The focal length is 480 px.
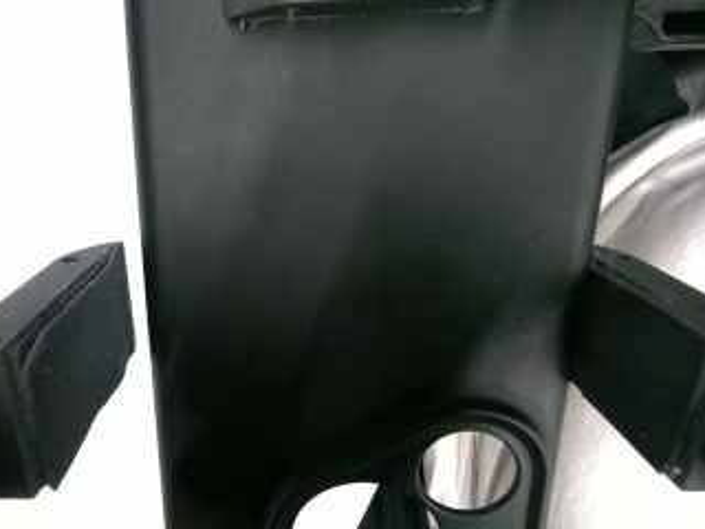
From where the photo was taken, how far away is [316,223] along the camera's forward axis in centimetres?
7.4

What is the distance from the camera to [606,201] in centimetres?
29.4

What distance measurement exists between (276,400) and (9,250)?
12.5cm

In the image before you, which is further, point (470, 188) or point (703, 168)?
point (703, 168)

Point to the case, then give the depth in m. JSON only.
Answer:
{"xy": [371, 241], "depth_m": 0.076}

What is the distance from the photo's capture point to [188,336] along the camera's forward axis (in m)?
0.077

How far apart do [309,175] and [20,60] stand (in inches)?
5.09

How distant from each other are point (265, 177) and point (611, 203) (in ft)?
0.911

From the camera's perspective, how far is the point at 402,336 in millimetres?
82

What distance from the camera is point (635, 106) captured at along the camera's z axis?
12.60 inches

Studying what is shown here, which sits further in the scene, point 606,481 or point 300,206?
point 606,481

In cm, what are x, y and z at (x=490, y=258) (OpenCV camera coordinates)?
(2.2, -0.1, 8.0)

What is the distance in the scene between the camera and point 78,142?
15.1cm

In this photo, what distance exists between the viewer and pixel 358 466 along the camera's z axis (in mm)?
86

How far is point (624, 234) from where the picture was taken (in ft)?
0.935

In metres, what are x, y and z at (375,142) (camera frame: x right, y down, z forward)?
(0.003, -0.018, 0.072)

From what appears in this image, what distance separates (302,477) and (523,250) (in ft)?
0.179

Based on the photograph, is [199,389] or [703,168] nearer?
[199,389]
